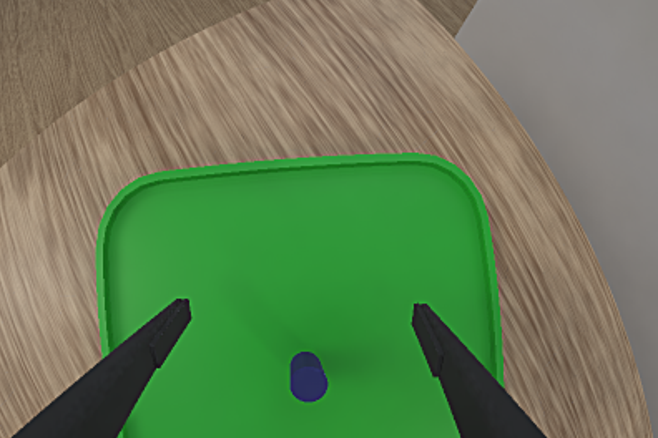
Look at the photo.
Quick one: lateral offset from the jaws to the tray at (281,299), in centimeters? left 1.5 cm
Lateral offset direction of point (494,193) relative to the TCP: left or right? right
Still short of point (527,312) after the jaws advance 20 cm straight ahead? no
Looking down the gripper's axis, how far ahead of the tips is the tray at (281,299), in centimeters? about 5.9 cm
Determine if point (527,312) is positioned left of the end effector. no
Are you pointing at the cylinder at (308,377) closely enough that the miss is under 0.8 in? no
